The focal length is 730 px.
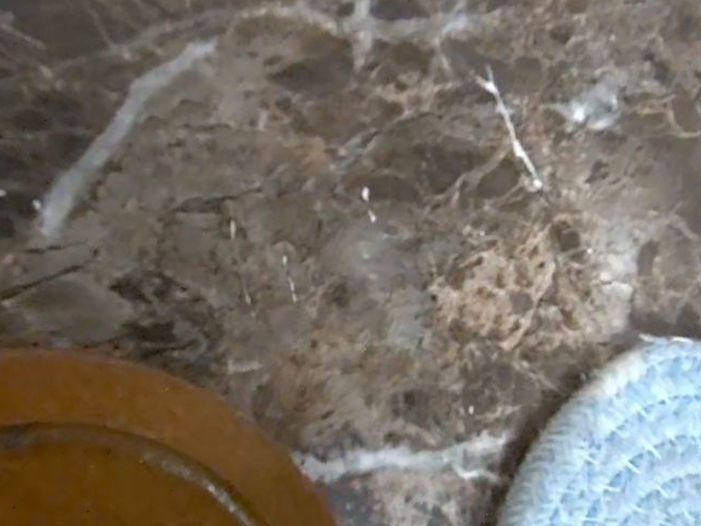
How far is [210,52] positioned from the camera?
122 mm

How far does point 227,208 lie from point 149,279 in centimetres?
1.7

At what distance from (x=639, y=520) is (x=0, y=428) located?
0.412ft

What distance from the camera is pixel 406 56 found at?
0.139 metres

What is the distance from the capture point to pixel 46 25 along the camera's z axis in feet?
0.363

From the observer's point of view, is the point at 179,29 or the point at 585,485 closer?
the point at 179,29

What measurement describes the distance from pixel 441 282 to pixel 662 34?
0.263 feet

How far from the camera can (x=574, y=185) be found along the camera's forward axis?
0.516ft

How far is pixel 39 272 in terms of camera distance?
0.357 ft

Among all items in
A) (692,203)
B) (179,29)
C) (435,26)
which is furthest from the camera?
(692,203)

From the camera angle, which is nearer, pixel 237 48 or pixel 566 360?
pixel 237 48

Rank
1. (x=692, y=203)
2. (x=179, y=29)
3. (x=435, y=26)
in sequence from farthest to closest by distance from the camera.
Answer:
(x=692, y=203), (x=435, y=26), (x=179, y=29)

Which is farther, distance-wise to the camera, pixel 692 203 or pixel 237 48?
pixel 692 203

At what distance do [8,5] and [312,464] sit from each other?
85mm

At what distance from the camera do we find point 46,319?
0.109 metres

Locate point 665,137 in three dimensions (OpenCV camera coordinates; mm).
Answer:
(71, -26, 170)

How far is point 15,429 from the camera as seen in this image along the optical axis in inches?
3.84

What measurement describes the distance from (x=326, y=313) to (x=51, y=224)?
48 mm

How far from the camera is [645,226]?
16.6cm

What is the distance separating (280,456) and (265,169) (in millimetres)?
45

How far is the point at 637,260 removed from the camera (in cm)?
16.5

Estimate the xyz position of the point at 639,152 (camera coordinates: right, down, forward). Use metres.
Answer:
(0.064, -0.023, 0.166)

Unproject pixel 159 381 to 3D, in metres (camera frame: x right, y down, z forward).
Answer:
(-0.029, 0.017, 0.106)
